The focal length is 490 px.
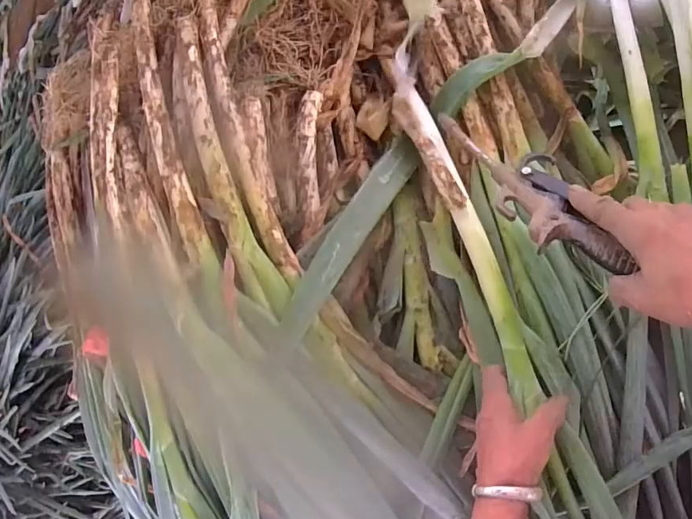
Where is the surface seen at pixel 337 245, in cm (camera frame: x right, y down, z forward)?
(-0.8, -1.2, 43.6)

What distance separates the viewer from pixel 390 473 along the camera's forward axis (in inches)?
16.82

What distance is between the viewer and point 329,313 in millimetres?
434

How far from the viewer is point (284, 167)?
48.2cm

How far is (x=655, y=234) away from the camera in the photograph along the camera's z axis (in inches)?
10.48

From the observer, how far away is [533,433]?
34.0 centimetres

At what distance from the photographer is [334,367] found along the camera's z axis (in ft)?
1.424

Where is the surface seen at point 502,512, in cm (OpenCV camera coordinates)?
(10.9, 18.6, 31.4)

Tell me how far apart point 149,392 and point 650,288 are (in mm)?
433

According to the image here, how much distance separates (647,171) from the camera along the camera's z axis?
0.425 meters

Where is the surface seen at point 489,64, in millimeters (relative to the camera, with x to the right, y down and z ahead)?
(121, -190, 430)

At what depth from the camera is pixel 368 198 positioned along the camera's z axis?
0.457 m

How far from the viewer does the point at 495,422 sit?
35.5cm
